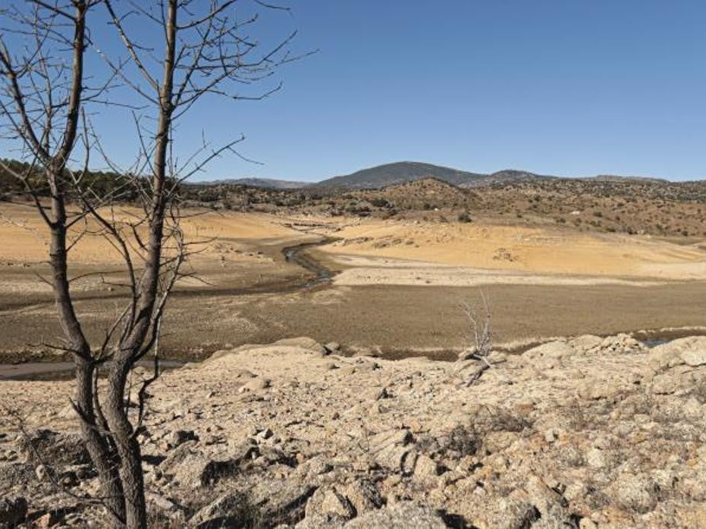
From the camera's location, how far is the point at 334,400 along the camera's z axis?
10838mm

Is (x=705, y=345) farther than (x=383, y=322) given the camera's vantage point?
No

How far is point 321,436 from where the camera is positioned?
8.42 metres

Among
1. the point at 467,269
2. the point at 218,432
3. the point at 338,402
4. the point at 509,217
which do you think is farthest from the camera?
the point at 509,217

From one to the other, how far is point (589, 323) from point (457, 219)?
165 feet

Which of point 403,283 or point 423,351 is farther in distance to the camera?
point 403,283

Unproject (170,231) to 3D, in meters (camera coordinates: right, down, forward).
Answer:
(-1.24, -0.22, 3.81)

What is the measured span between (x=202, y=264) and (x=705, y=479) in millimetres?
36169

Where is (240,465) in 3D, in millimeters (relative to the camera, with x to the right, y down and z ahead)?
(-1363, 2455, 6785)

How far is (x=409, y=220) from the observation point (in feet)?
251

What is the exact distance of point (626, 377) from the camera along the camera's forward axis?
9.27m

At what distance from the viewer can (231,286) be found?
30.8 meters

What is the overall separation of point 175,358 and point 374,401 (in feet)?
32.6

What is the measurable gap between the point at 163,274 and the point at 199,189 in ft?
2.58

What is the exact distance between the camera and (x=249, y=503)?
5.25 metres

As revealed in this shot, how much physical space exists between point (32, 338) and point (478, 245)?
130ft

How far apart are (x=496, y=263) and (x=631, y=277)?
9.84 m

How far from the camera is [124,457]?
3.74m

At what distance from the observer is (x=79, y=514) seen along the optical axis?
5.14 meters

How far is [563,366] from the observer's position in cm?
1100

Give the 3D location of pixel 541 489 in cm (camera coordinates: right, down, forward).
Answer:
(184, 220, 532)

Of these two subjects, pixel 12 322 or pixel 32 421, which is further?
pixel 12 322

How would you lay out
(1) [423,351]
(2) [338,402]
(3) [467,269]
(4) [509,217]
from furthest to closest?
(4) [509,217] > (3) [467,269] > (1) [423,351] > (2) [338,402]
